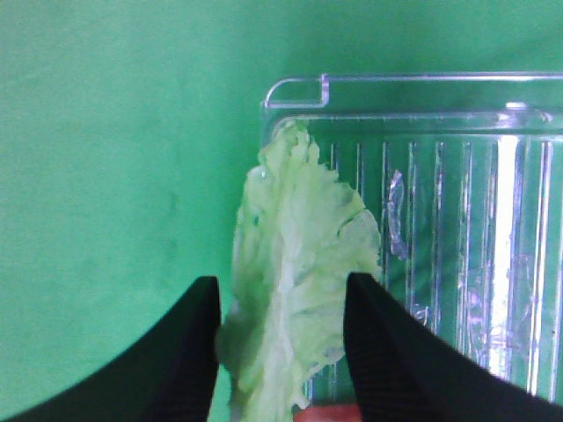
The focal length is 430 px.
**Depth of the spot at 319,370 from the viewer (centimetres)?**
19.3 centimetres.

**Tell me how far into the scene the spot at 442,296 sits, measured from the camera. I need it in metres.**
0.191 metres.

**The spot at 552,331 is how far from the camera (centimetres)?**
19.1 centimetres.

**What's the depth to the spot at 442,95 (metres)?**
0.182 metres.

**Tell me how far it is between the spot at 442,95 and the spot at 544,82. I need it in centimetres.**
4.1 centimetres.

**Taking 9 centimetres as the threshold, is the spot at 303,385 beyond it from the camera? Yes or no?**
Yes.

